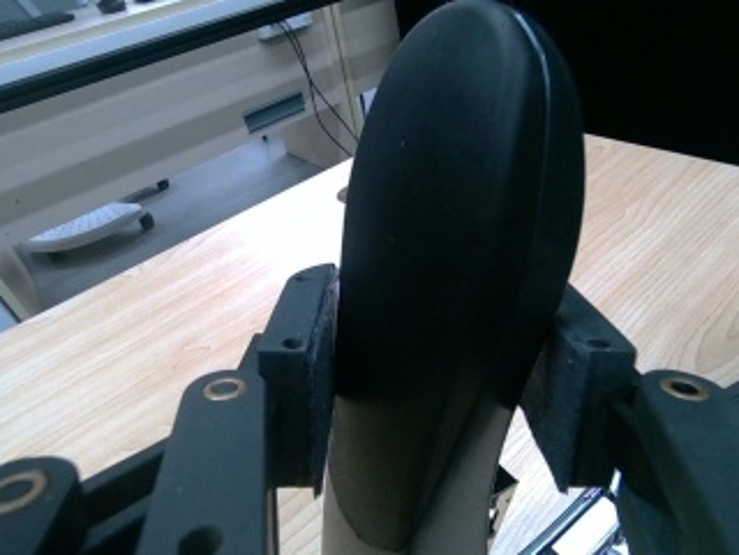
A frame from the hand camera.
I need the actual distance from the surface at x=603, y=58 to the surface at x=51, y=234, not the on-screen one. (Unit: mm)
1811 millimeters
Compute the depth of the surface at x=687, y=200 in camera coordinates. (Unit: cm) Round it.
45 centimeters
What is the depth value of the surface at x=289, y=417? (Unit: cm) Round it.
8 centimeters
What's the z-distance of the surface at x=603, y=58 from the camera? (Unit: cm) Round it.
113 centimeters
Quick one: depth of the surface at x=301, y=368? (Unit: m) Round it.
0.08 meters
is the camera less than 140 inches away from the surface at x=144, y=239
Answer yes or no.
yes
